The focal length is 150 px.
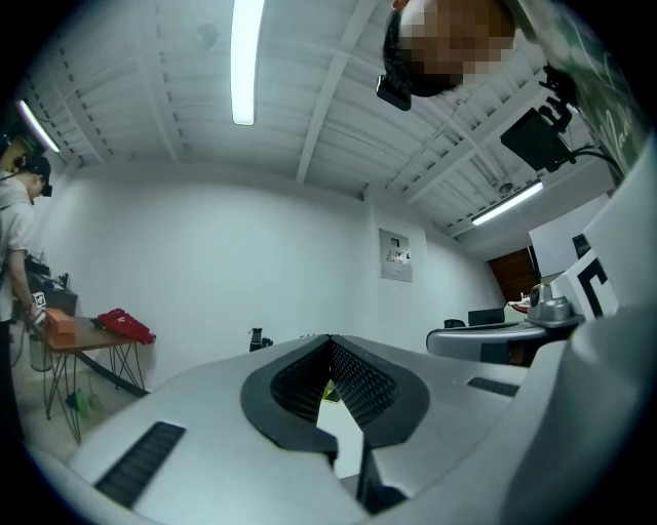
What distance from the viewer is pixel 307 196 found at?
1782mm

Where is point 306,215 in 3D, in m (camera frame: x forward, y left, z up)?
(1.695, 0.241, 0.504)

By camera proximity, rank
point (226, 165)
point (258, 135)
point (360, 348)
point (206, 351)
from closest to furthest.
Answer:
point (360, 348) → point (206, 351) → point (258, 135) → point (226, 165)

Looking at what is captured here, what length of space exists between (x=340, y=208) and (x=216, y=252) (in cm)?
147.8

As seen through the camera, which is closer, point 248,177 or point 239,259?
point 239,259

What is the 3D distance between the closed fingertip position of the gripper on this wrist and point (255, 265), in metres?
1.439

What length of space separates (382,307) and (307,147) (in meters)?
1.799

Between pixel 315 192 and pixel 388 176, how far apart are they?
1.021 metres

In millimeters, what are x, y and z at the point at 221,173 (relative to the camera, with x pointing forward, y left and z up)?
(1498, 1280, 1044)

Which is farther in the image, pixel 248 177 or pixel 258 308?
pixel 248 177

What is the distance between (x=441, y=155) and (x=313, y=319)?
7.878ft

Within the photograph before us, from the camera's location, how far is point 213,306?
1.150 m

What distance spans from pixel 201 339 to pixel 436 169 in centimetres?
310.3

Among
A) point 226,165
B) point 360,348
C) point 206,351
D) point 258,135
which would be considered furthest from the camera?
point 226,165

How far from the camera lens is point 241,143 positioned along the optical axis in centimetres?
141.9

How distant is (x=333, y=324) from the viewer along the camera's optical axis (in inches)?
57.12

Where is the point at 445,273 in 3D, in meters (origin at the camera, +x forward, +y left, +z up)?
(2.321, -2.049, -0.227)

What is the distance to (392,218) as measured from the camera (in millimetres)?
1906

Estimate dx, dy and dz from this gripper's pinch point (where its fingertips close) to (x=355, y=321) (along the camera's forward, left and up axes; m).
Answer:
(1.423, -0.283, -0.586)

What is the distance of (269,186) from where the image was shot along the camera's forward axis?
65.19 inches

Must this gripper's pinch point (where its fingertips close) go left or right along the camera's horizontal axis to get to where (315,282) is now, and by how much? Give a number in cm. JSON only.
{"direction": "left", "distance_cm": 12.8}

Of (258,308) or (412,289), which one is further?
(412,289)

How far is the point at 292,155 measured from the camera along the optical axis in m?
1.624

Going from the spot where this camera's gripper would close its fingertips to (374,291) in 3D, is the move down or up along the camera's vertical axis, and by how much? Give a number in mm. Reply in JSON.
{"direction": "down", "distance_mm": 267}

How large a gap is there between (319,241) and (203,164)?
1801 millimetres

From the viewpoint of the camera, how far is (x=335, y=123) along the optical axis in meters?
1.270

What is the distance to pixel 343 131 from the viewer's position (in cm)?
134.9
